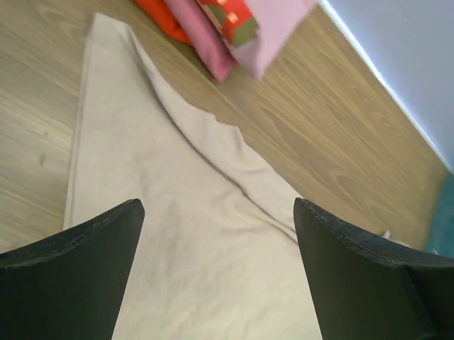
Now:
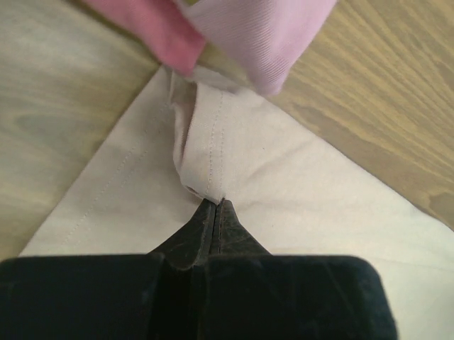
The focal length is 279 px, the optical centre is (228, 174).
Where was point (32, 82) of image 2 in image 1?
[162, 68]
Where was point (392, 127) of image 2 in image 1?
[314, 124]
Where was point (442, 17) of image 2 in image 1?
[328, 77]
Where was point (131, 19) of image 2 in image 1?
[212, 47]
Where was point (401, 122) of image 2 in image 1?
[318, 122]
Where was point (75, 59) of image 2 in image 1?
[179, 63]
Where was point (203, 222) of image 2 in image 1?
on the gripper
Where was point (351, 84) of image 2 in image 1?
[291, 98]
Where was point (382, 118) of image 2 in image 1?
[308, 118]
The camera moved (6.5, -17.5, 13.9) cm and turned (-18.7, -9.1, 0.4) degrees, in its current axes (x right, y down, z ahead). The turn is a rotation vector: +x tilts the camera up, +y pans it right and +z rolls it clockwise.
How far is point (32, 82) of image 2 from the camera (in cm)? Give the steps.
Same point in image 1: (162, 68)
Lens distortion: small
With the camera's turn undone = (162, 68) rotated by (18.7, 9.1, -0.4) degrees = (198, -50)
Parallax in x = 198 - 32 = 166 px
Pixels from centre = 198 - 228 = -30 px
Depth = (focal length * move right - pixels from centre * move ahead) / parallax = (279 * 6.5 - (-30) * 13.9) / 166 = (1813.5 - (-417)) / 166 = 2230.5 / 166 = 13.4 cm
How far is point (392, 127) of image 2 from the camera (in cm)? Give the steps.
Same point in image 1: (314, 124)
Lens distortion: small
With the camera's turn undone = (314, 124) rotated by (18.7, 9.1, -0.4) degrees = (380, 11)
Parallax in y = 11 - 127 = -116 px
Pixels from centre = 11 - 174 = -163 px
Depth = (focal length * move down - pixels from centre * move ahead) / parallax = (279 * (-17.5) - (-163) * 13.9) / (-116) = (-4882.5 - (-2265.7)) / (-116) = -2616.8 / (-116) = 22.6 cm
